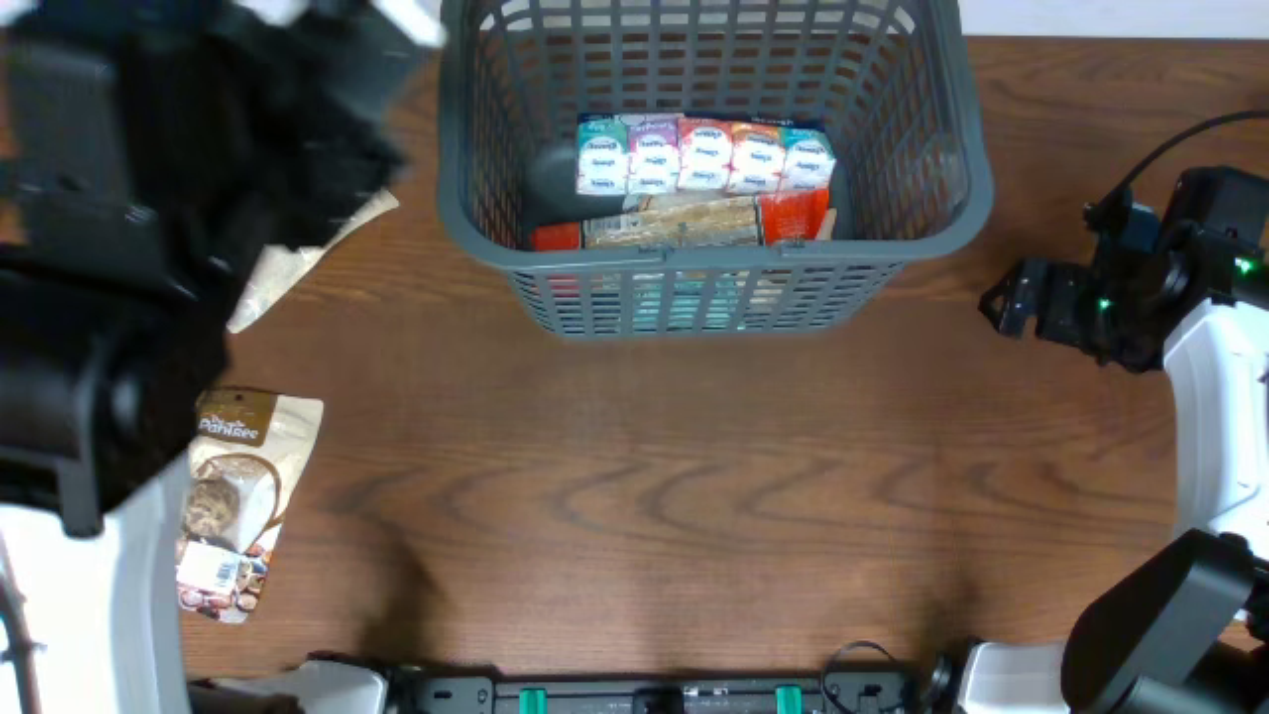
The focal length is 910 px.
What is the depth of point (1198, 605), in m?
0.423
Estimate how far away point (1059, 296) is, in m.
0.729
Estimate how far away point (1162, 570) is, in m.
0.442
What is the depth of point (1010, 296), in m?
0.751
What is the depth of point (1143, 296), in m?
0.594
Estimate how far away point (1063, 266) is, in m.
0.729
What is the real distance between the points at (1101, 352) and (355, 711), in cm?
63.4
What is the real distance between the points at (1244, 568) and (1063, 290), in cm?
35.0
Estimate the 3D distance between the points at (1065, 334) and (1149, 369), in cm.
9.2
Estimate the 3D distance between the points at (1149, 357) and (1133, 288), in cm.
10.4
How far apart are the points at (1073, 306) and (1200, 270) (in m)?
0.176
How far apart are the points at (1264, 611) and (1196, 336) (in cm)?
16.5
